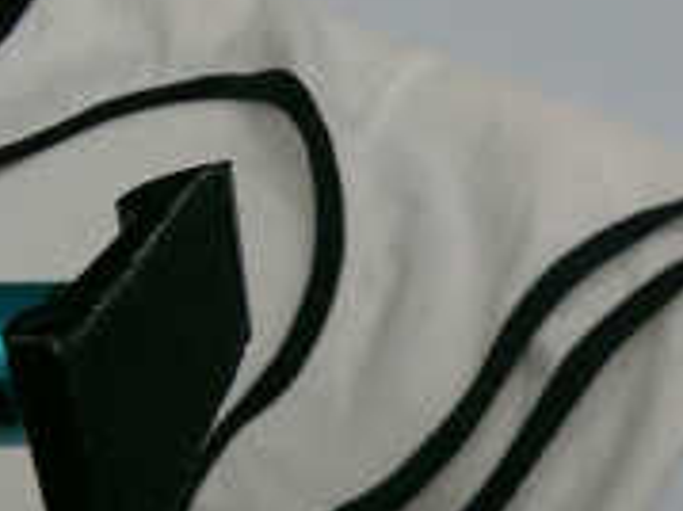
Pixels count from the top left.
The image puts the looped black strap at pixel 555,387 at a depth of 20.8 centimeters.
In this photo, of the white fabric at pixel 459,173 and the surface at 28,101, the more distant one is the surface at 28,101.
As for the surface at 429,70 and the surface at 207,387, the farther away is the surface at 429,70.
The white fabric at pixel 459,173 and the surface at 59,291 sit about 19.0 centimeters from each other.
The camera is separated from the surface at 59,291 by 8.4 centimeters.
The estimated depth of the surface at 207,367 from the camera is 9.7 centimeters.
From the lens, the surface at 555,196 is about 24.7 centimeters away.
